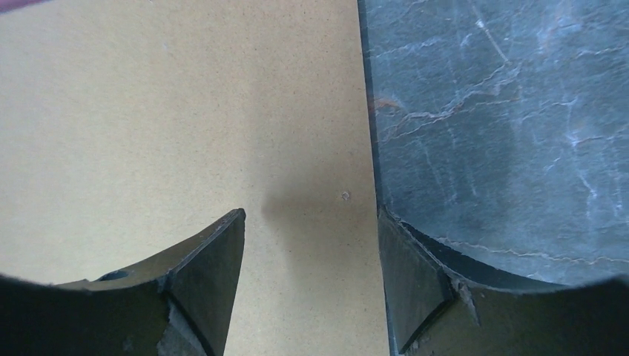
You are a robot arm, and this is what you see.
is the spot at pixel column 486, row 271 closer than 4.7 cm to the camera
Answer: No.
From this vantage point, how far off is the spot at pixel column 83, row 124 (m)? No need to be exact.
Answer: 0.21 m.
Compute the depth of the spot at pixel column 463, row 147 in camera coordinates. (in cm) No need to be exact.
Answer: 14 cm.
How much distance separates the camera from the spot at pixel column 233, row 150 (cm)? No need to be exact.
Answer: 17 cm.
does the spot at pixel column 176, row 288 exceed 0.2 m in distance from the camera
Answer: No.
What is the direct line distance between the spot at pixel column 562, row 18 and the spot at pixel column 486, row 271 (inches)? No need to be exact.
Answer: 4 in.
